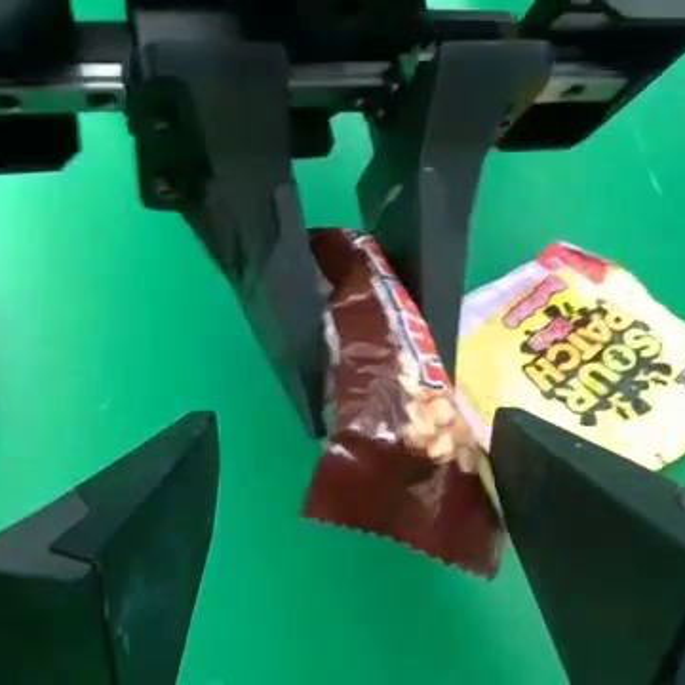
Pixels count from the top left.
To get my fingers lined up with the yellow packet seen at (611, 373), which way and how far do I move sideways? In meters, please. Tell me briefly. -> Best guess: 0.085 m to the right.
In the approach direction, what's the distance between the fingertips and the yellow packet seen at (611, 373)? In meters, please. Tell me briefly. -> 0.074 m or so.
